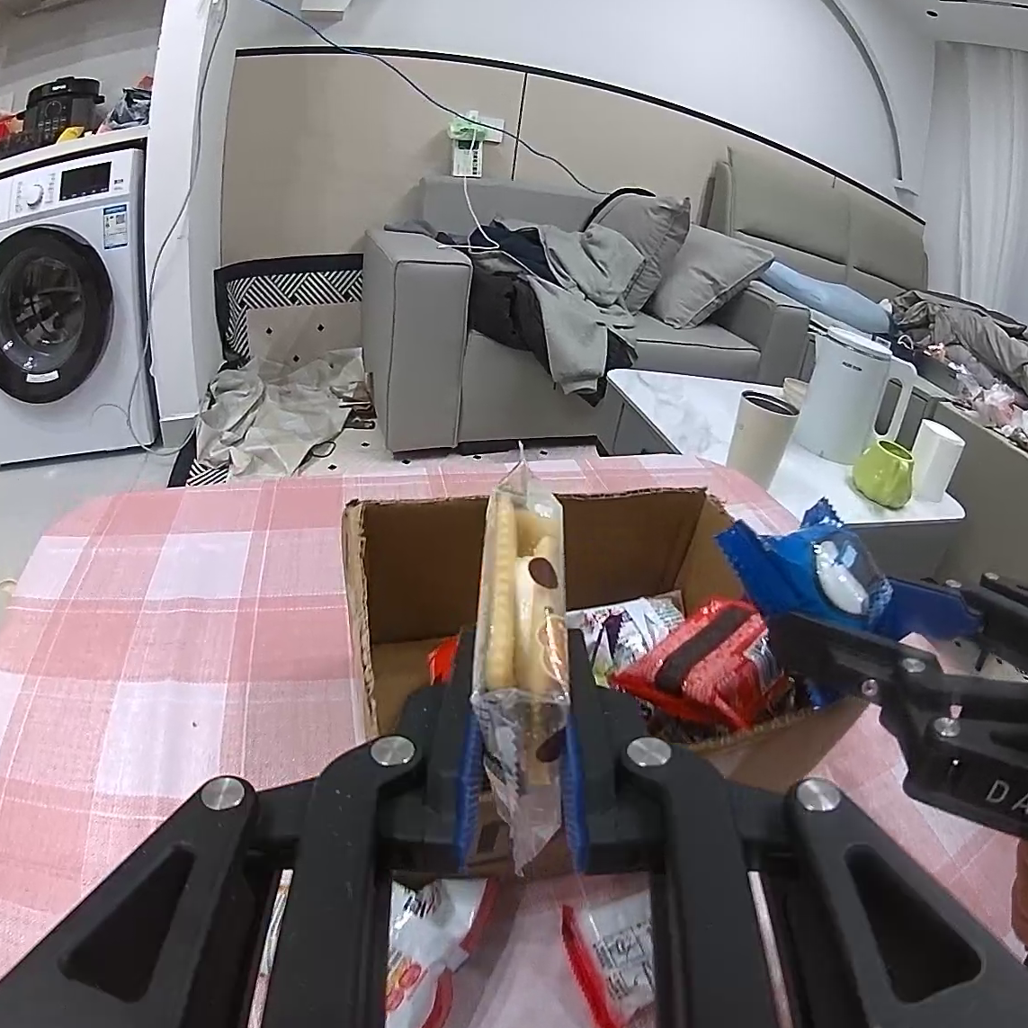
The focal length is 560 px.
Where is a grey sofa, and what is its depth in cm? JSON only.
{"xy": [507, 388], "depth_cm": 177.5}
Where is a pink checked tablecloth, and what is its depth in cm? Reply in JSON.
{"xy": [176, 621], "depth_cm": 39.3}
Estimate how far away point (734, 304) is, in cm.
218.4
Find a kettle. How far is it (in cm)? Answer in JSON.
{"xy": [853, 406], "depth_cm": 107.3}
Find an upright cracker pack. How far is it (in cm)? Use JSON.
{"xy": [522, 603], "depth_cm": 10.9}
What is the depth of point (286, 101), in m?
1.609
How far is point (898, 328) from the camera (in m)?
2.293
